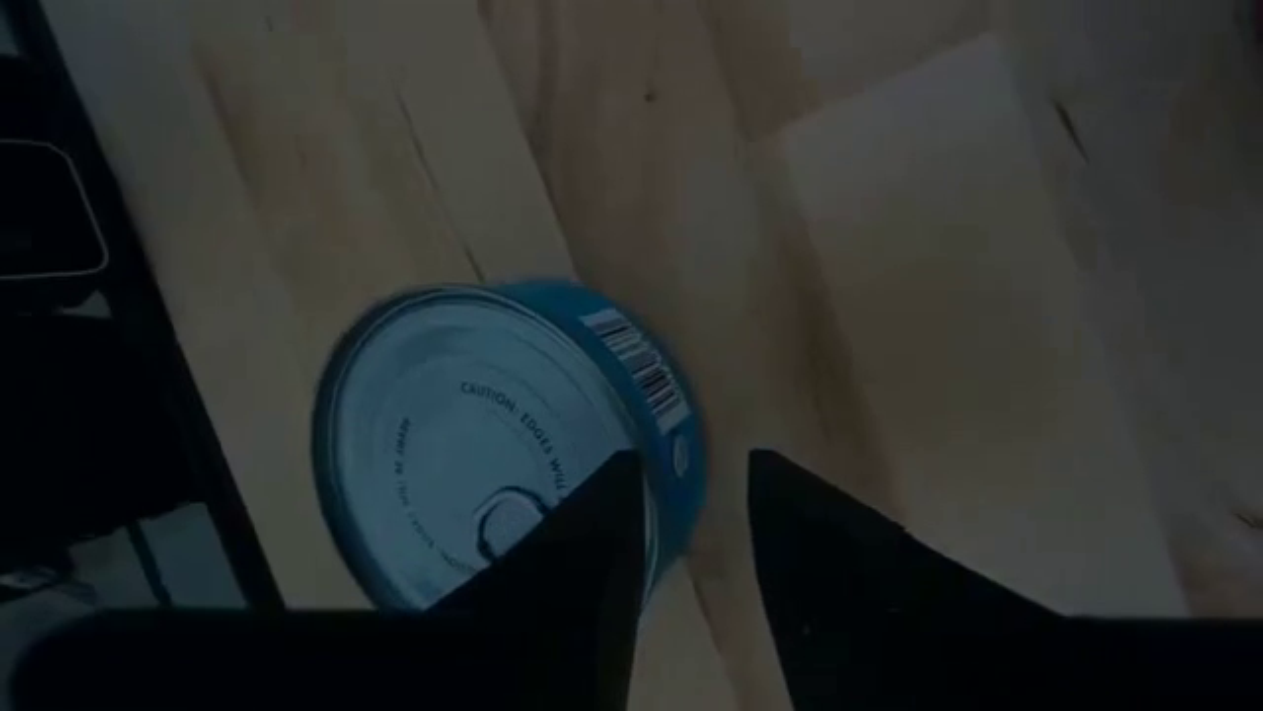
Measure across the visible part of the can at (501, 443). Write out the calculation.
Real size ~ 8.7 cm
Edge pixels: (315, 455), (701, 431)
Size in the image = sqrt((701 - 315)**2 + (455 - 431)**2) = 387 px
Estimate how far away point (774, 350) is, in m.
0.13
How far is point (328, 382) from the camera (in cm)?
13.9
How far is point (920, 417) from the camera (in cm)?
12.5
